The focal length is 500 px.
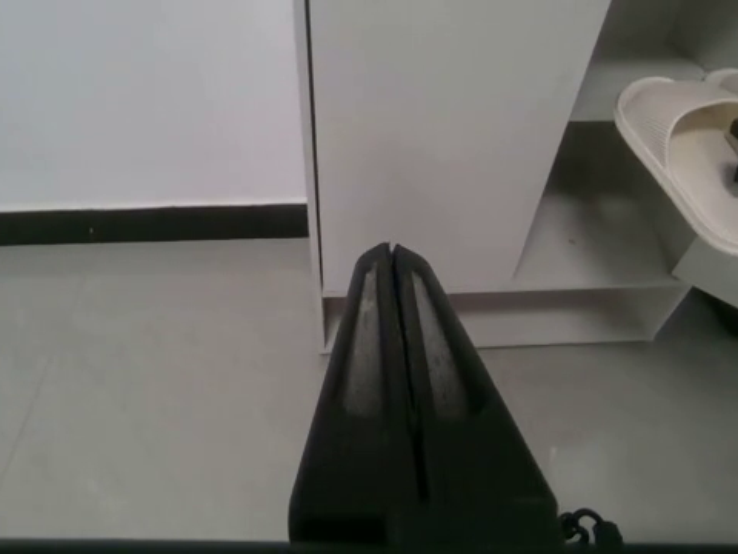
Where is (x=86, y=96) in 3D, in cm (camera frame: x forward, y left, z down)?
(52.3, 30.0, -19.2)

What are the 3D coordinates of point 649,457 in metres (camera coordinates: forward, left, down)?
(0.515, -0.284, 0.184)

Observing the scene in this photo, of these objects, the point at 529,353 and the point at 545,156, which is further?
the point at 529,353

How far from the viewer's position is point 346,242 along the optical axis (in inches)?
17.11

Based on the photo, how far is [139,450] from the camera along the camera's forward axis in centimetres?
48.7

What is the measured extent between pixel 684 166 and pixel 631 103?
6.8 cm

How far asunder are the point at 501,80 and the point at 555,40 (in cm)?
3.9

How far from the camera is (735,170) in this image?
12.23 inches

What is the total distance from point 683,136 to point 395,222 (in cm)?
20.8

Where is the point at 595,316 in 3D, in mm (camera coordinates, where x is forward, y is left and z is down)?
(599, -266, 46)

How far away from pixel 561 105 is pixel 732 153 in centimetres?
10.9

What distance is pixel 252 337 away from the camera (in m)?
0.576

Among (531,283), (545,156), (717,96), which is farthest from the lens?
(531,283)

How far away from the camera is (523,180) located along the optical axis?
0.407 metres

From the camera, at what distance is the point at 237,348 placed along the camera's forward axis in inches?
22.29

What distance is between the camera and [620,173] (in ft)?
1.941

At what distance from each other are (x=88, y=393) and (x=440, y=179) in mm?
428

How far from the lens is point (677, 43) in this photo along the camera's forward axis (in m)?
0.511

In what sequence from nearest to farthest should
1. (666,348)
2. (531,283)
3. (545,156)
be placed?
1. (545,156)
2. (531,283)
3. (666,348)

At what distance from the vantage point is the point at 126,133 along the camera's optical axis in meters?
0.555

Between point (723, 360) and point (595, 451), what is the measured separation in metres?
0.215

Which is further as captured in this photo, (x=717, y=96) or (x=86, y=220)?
(x=86, y=220)

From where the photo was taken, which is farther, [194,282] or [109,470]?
[194,282]
